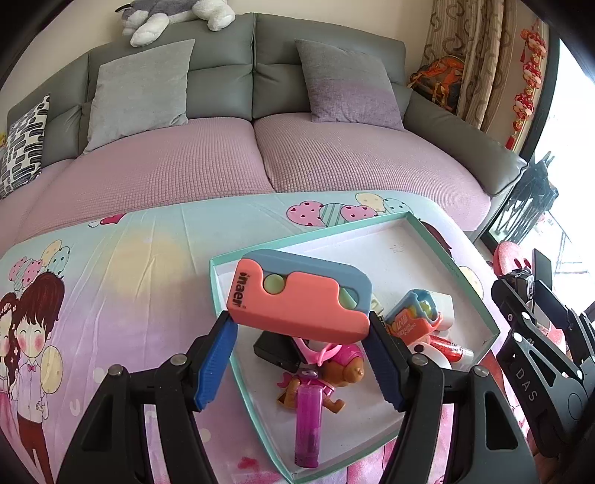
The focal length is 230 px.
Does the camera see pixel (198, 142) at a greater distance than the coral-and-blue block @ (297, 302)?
yes

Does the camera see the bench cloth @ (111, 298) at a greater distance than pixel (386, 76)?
no

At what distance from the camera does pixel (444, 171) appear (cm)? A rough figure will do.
Around 56 centimetres.

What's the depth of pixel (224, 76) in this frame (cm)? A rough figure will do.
63 centimetres or so.

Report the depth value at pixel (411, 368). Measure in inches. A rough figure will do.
3 inches from the camera.

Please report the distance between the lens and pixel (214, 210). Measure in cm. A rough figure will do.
Around 32 centimetres.

